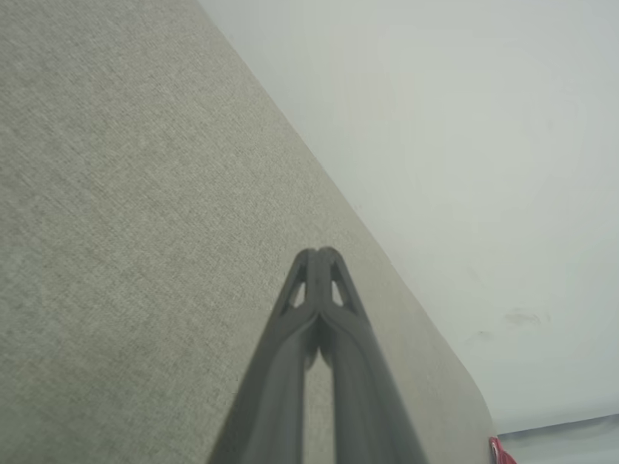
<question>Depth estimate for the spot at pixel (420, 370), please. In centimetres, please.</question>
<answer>40.2 cm.</answer>
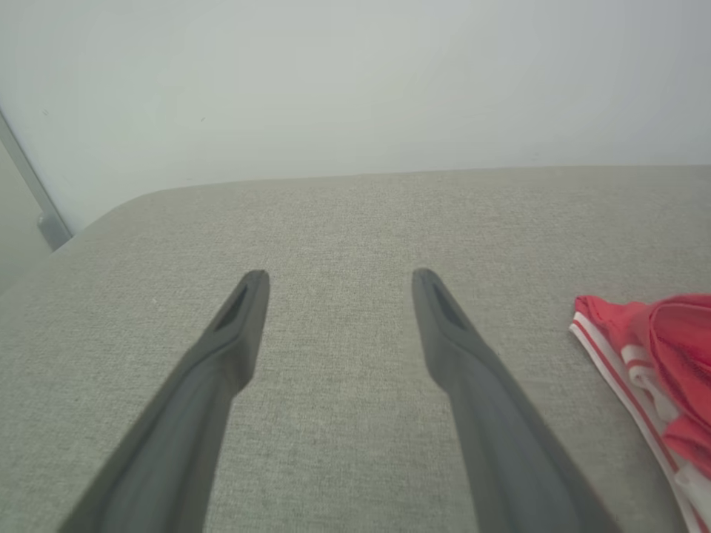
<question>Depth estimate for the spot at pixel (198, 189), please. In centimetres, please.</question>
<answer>48.9 cm.</answer>
